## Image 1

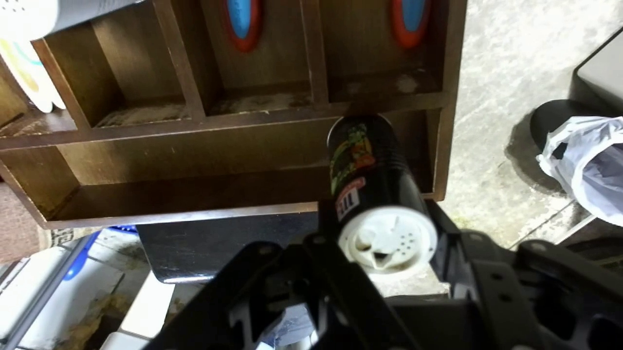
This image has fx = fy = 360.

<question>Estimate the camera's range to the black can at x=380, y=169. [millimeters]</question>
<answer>The black can at x=380, y=169 sits about 148 millimeters away.</answer>
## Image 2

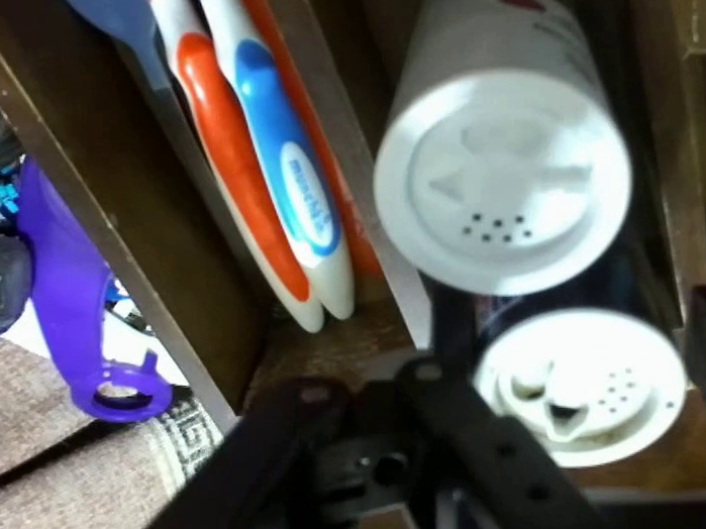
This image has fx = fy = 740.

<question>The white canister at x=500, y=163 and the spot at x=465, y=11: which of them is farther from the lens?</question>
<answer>The spot at x=465, y=11 is the farther one.</answer>
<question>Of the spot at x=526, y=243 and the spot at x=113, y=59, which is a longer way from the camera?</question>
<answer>The spot at x=113, y=59 is the farther one.</answer>
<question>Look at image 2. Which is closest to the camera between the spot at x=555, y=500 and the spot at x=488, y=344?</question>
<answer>It looks like the spot at x=555, y=500 is nearer.</answer>
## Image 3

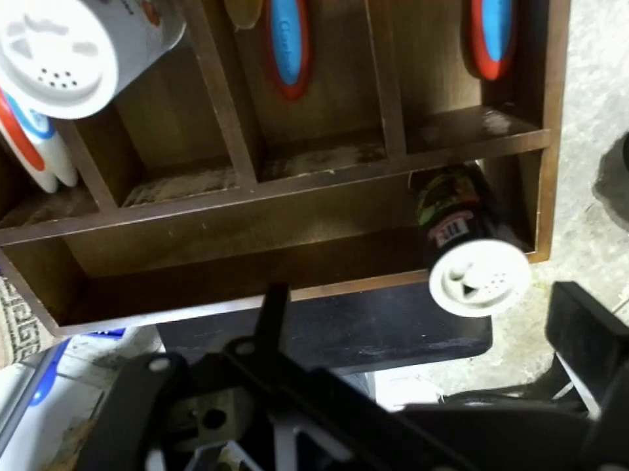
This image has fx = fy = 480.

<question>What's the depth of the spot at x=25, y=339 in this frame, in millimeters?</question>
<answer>Estimated at 856 millimeters.</answer>
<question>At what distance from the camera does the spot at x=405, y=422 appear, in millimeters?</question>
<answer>Looks like 80 millimeters.</answer>
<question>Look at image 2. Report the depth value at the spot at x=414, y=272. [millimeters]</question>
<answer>Close to 182 millimeters.</answer>
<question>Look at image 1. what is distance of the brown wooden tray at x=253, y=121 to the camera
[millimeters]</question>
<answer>194 millimeters, roughly.</answer>
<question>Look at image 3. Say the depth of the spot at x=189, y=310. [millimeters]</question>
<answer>Around 260 millimeters.</answer>
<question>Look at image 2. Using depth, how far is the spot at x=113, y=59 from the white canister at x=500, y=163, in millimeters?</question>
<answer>About 137 millimeters, straight-line.</answer>
